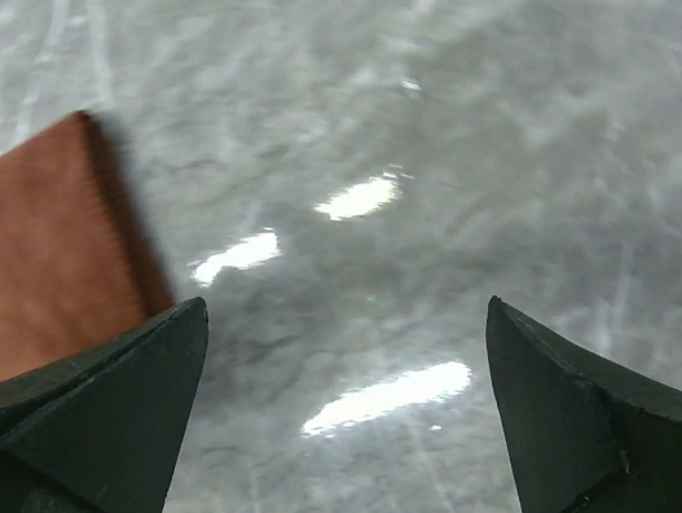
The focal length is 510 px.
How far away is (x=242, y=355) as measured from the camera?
24.3 centimetres

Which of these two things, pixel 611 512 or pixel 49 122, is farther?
pixel 49 122

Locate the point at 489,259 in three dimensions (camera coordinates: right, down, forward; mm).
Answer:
(58, 1, 195)

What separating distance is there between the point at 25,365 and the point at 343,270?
18.9 cm

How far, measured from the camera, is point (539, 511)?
10.4 cm

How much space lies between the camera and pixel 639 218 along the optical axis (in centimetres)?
17.4

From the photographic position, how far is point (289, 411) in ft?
0.778

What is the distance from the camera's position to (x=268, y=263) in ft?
0.761

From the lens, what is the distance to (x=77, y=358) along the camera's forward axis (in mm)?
102

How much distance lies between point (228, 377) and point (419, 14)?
18.2cm

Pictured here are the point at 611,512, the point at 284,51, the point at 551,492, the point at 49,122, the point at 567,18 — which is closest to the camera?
the point at 611,512

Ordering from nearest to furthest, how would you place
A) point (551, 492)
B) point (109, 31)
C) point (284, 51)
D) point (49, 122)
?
point (551, 492)
point (284, 51)
point (109, 31)
point (49, 122)

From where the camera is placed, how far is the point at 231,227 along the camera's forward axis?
0.778ft

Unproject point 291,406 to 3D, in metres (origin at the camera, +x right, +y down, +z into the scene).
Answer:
(-0.023, 0.069, 0.236)

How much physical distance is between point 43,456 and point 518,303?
0.162 metres

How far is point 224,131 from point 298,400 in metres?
0.127

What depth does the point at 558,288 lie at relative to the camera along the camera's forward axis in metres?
0.187

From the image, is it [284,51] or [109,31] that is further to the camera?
[109,31]

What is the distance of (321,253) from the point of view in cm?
22.2

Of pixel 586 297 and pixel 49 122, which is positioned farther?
pixel 49 122

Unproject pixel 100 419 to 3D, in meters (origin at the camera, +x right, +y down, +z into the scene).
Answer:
(-0.043, 0.029, 0.093)

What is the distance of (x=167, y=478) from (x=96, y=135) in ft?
0.612

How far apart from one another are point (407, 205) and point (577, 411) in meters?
0.130
